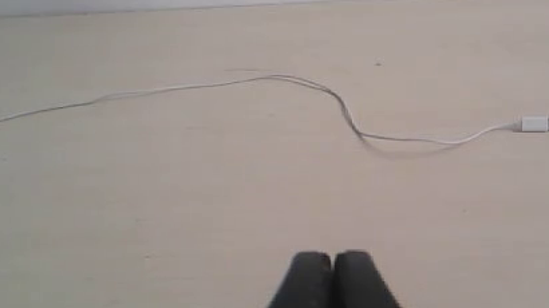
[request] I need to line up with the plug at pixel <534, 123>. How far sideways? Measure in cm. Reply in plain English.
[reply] To line the gripper up with the plug at pixel <534, 123>, it needs to move 15.8 cm right.
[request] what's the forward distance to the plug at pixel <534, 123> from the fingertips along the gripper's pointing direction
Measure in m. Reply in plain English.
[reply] In the gripper's forward direction, the gap from the tips to the plug at pixel <534, 123> measures 0.357 m.
